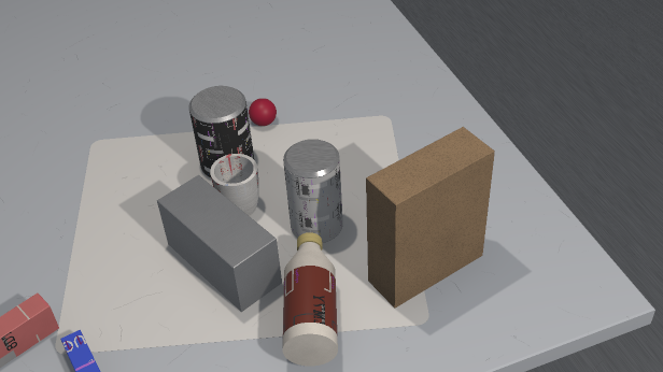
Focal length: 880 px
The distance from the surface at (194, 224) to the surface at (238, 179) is 141 millimetres.
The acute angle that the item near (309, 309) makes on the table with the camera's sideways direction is 89°.
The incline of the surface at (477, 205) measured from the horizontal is 90°.
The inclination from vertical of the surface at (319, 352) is 0°.
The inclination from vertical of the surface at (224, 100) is 90°.
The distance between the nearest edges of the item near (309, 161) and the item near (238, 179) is 45 millimetres.
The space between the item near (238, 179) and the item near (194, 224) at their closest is 14 millimetres.
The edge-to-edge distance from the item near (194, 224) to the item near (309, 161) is 58 millimetres.
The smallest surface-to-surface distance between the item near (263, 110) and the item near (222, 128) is 39 millimetres.
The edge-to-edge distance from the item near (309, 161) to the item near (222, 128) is 103 millimetres.
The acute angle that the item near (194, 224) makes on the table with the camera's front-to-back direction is 40°.
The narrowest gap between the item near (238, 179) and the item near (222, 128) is 20 millimetres.
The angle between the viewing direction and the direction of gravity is 45°.
